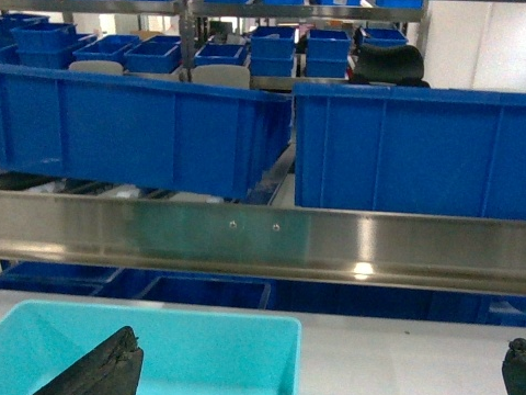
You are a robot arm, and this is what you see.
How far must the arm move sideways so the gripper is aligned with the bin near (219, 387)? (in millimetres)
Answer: Relative to the jaws, the side-to-side position of the bin near (219, 387) is 84 mm to the left.
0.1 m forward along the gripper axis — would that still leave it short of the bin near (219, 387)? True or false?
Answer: true
